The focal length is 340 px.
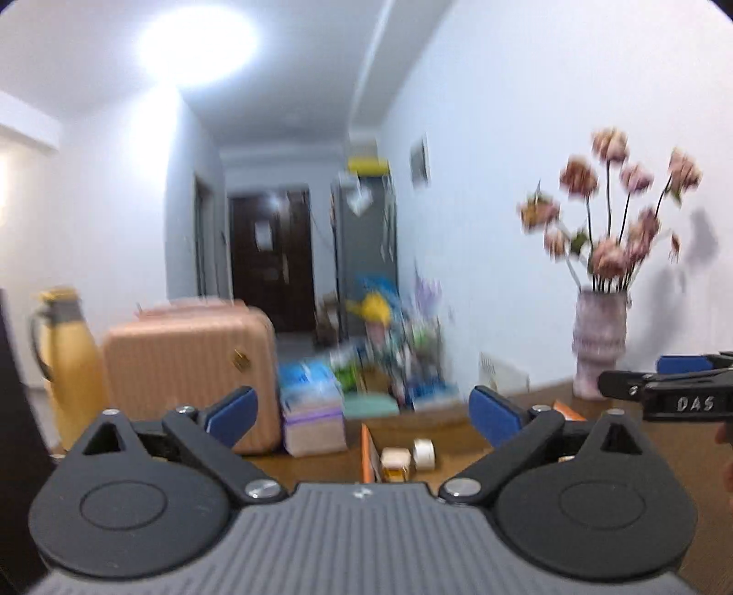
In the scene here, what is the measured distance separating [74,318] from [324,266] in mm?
4175

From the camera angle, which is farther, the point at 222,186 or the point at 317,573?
the point at 222,186

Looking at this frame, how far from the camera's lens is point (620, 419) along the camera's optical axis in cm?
7.8

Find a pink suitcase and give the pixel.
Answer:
(193,362)

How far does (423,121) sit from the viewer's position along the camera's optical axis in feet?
6.93

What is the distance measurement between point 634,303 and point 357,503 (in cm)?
96.5

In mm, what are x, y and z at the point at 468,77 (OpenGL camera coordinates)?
(521, 1163, -1413)

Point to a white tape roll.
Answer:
[424,452]

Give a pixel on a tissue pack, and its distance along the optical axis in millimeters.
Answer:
(312, 412), 533 millimeters

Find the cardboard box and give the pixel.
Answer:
(367, 451)

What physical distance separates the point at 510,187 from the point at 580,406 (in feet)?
3.17

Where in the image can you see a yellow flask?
(69, 362)

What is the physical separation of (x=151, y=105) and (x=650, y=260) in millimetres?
3411

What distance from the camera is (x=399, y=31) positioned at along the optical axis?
169.4 cm

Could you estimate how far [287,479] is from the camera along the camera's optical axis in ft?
1.50

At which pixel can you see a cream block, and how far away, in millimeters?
(395, 459), 456 millimeters

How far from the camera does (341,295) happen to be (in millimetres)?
3164

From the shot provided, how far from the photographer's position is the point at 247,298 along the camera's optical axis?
4546 mm

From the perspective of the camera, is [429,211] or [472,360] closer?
[472,360]

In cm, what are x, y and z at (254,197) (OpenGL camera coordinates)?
(-153.6, 148.0, -437.8)

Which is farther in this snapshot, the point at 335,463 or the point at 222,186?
the point at 222,186

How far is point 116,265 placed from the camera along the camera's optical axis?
225.1cm

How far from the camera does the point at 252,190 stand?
4.35m
